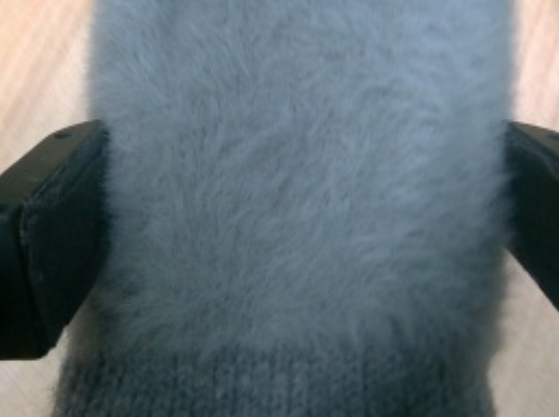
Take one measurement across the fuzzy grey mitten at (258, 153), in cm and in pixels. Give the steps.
Actual size ≈ 8.1 cm
Opposite edges: (111, 150), (500, 160)
Apparent size = sqrt((500 - 111)^2 + (160 - 150)^2) = 389 px
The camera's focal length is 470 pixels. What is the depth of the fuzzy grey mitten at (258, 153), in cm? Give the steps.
Distance = focal length * actual size / apparent size = 470 * 8.1 / 389 = 9.8 cm
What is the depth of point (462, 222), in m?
0.094
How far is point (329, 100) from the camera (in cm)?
10.2
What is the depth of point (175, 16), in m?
0.109
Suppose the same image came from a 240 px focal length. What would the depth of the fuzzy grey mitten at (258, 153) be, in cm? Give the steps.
Distance = focal length * actual size / apparent size = 240 * 8.1 / 389 = 5.0 cm
